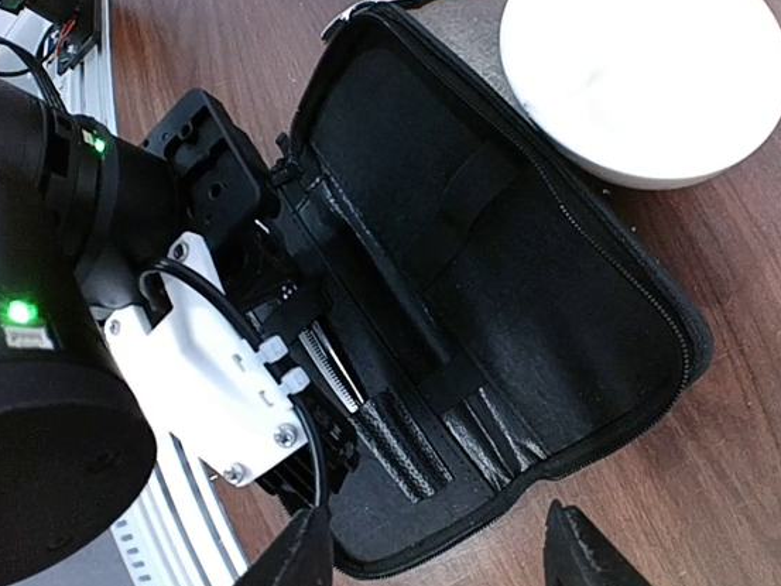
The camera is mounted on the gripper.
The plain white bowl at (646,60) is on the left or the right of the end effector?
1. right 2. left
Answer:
1
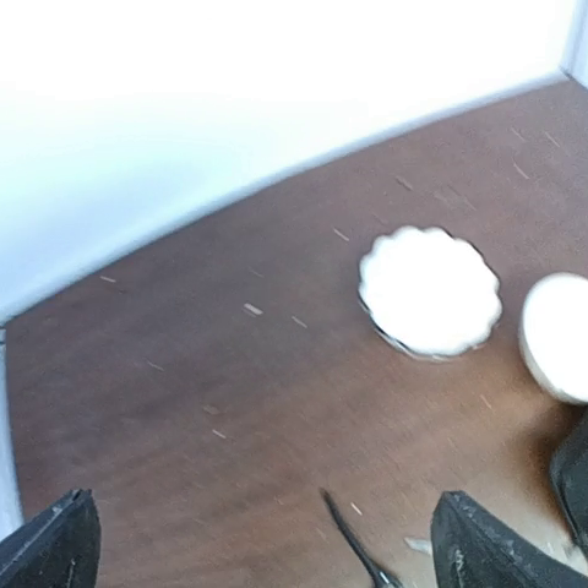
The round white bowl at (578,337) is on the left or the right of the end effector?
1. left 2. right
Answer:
2
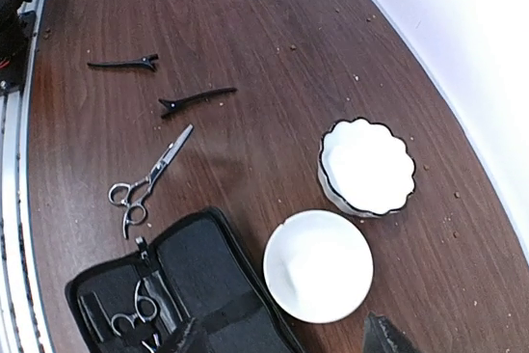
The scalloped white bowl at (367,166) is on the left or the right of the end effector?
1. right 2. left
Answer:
1
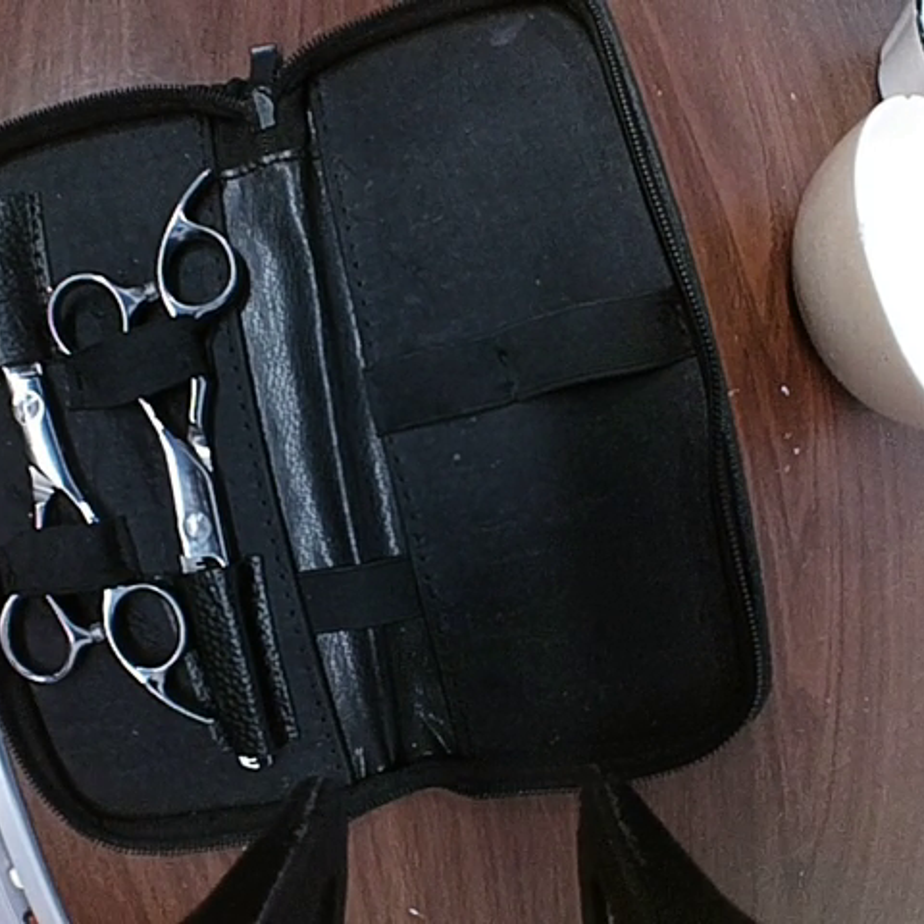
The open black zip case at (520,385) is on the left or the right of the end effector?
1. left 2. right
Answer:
2
